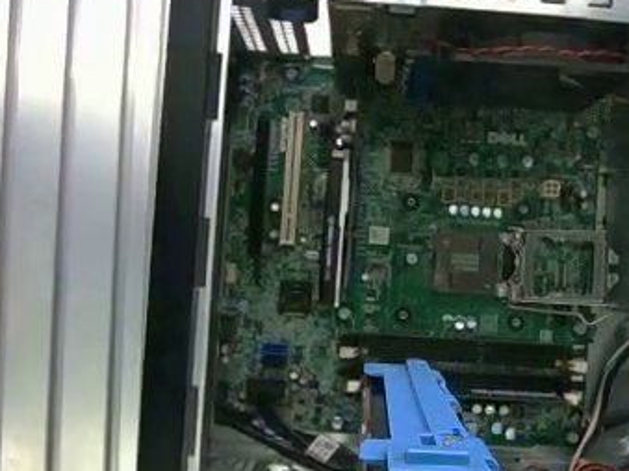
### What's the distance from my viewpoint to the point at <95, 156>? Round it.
52 centimeters

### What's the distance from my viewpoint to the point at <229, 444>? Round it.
47 centimeters

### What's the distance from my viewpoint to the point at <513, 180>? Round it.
48 centimeters

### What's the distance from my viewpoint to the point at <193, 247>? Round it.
33 centimeters

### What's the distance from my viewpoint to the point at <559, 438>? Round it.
47 centimeters

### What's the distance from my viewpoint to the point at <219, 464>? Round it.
45 centimeters

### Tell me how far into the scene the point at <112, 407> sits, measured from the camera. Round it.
51 centimeters

